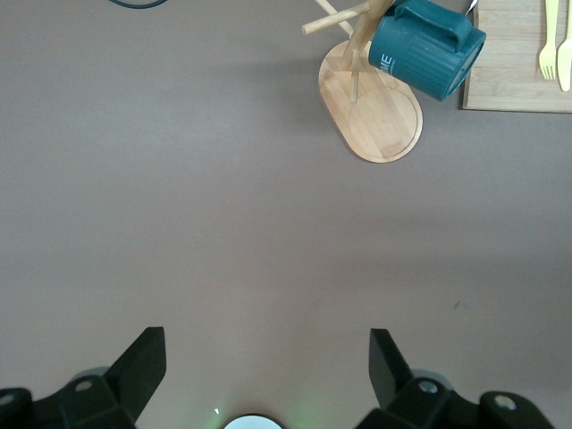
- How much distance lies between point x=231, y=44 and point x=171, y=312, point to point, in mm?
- 504 millimetres
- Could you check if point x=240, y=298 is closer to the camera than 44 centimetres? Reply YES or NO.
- NO
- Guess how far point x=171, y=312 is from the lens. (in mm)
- 668 millimetres
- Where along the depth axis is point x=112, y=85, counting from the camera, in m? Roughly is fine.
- 0.61 metres
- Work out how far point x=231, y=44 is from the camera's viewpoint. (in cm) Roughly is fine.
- 59 centimetres
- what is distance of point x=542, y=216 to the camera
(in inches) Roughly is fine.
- 25 inches
